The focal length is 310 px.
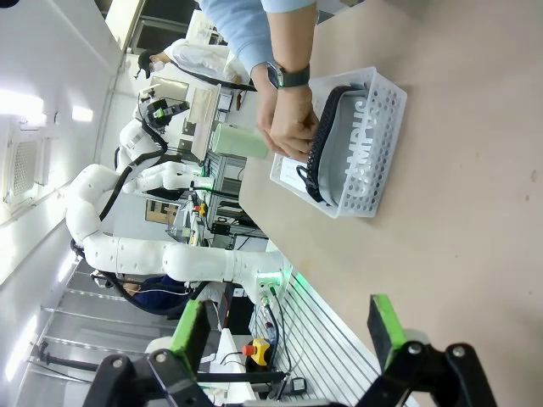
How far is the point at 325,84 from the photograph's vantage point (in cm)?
52.1

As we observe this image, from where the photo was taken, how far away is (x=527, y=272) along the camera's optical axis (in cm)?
21.1

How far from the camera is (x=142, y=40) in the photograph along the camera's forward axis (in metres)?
4.11

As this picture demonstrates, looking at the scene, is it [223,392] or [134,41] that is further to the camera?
[134,41]

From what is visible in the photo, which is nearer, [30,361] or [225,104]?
[30,361]

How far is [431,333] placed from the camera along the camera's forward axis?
305 mm

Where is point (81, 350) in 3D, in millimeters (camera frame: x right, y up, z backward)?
(-2193, -1632, -2797)

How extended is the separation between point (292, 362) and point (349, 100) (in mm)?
760

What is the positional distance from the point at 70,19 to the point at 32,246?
231.5cm

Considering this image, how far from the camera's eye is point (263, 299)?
3.236 ft

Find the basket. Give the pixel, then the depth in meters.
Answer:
[373,165], 0.412 meters

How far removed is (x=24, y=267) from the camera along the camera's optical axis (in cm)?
233.4

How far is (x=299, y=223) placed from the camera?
669 millimetres

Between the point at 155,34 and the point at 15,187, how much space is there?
338.6cm

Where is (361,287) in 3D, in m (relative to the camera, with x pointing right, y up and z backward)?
(0.136, -0.118, -0.441)

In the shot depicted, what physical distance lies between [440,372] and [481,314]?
0.22m

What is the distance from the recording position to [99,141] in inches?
174.01
